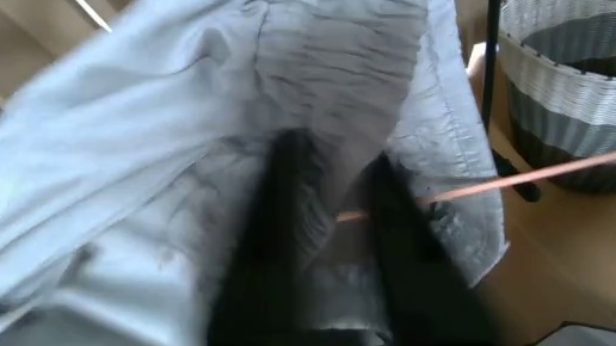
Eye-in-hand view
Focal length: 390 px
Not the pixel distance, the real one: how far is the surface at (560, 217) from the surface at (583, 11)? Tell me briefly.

My estimate is 509 mm.

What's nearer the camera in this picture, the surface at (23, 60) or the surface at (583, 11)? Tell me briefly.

Looks like the surface at (23, 60).

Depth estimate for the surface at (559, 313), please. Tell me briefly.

933 mm, roughly.

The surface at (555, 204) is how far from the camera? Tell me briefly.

It's roughly 1044 mm from the lens.

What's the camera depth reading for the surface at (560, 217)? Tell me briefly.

Roughly 1026 mm from the viewpoint.

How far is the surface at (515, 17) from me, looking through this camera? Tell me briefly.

The depth is 802 mm.

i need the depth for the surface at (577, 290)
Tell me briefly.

Somewhere near 942 mm.

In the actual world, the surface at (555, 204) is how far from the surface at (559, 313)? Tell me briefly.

About 279 mm.

